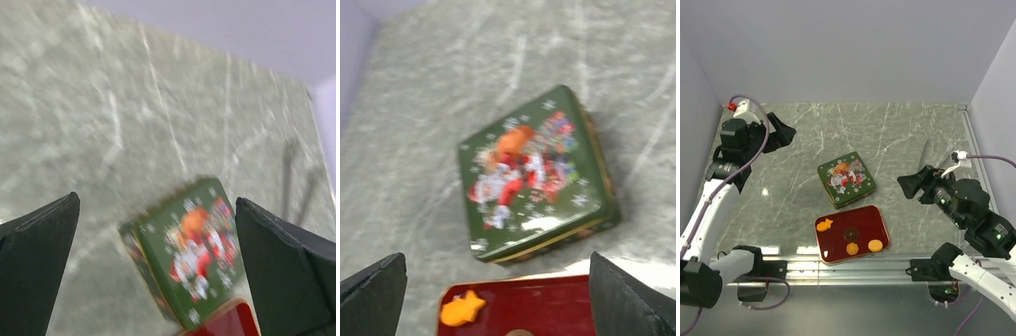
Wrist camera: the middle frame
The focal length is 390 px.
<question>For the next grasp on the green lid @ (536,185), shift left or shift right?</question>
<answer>Right.</answer>
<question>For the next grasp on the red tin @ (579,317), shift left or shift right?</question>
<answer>Right.</answer>
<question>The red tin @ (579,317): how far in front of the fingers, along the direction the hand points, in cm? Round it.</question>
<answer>I'd say 10 centimetres.</answer>
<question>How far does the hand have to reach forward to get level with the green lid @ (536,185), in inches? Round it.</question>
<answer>9 inches.</answer>
